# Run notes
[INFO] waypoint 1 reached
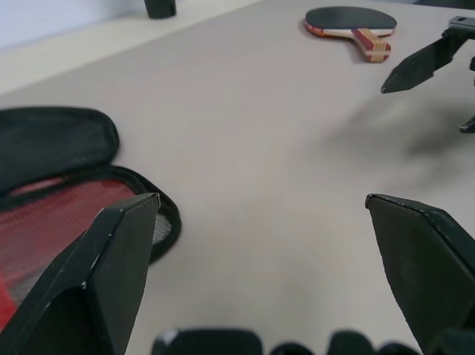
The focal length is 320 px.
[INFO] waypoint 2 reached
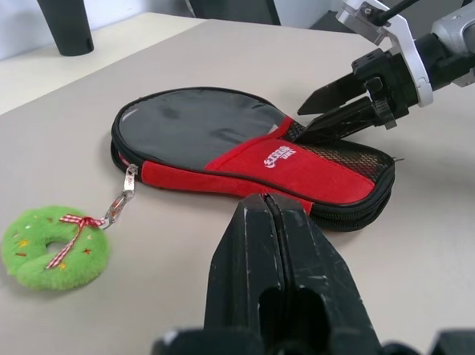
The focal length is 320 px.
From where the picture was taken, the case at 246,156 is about 26.6 centimetres away.
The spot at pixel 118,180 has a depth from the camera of 27.8 centimetres.
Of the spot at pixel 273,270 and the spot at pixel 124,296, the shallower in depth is the spot at pixel 273,270.
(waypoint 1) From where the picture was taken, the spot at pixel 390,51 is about 42.5 centimetres away.
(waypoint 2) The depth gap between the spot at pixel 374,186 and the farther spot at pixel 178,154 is 4.4 centimetres.
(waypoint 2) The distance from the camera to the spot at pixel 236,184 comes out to 24.3 centimetres.
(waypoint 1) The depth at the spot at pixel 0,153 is 28.0 centimetres.
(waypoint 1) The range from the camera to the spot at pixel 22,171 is 26.0 centimetres.
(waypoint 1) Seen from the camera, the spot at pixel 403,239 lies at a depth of 8.3 centimetres.
